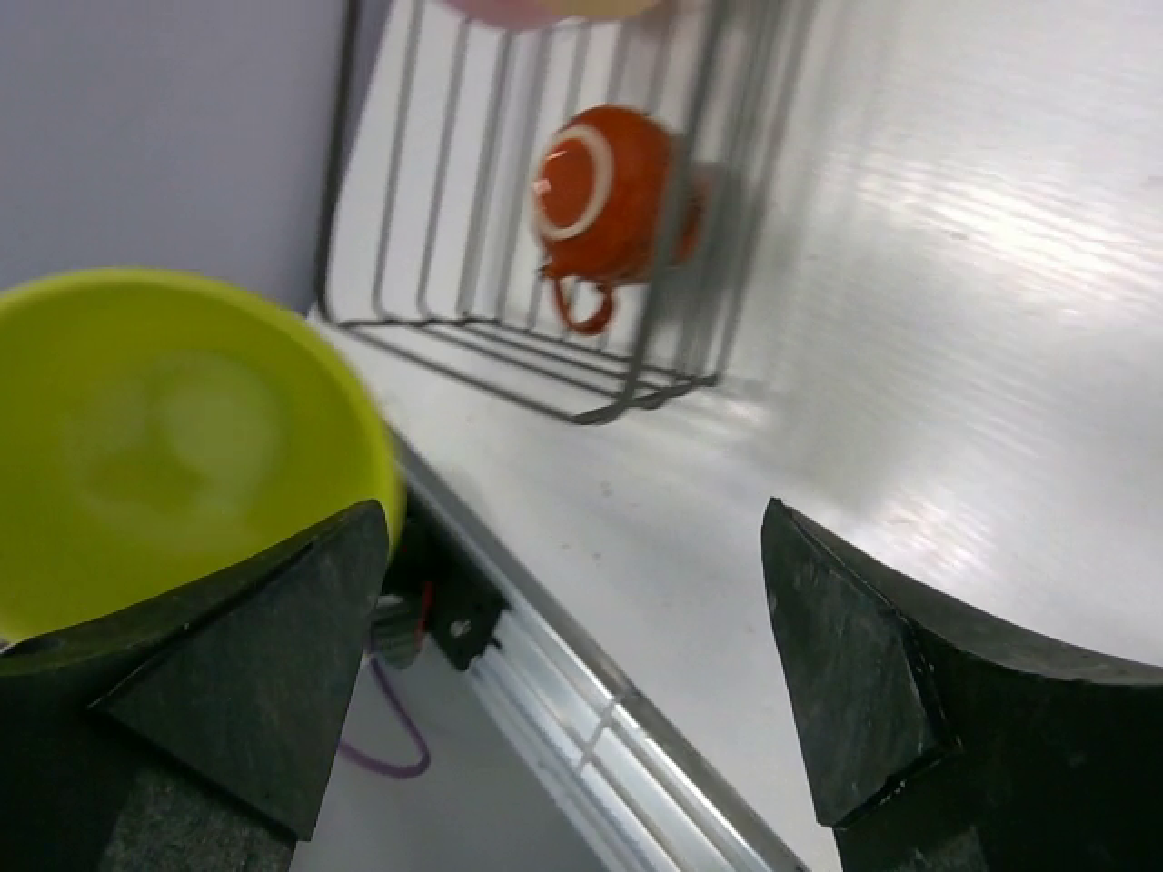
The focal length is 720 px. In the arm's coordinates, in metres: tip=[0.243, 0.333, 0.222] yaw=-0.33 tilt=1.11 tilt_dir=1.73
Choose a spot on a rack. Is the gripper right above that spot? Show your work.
Rack: at (478, 95)
Where the gripper would land: (926, 491)
Error right in the picture ≈ -0.290 m
Error up in the picture ≈ 0.269 m
Picture right, in the arm's axes = (cos(yaw), sin(yaw)) = (cos(-0.33), sin(-0.33)) = (0.946, -0.324)
Picture up, in the arm's axes = (-sin(yaw), cos(yaw)) = (0.324, 0.946)
Move = error right × picture right + error up × picture up = -0.290 × (0.946, -0.324) + 0.269 × (0.324, 0.946) = (-0.187, 0.348) m
Goal = tip + move = (0.243, 0.333) + (-0.187, 0.348) = (0.056, 0.681) m
Distance to move = √((-0.187)² + 0.348²) = 0.395 m
Lined up (within 0.02 m)? 0.395 ≥ 0.02, so no
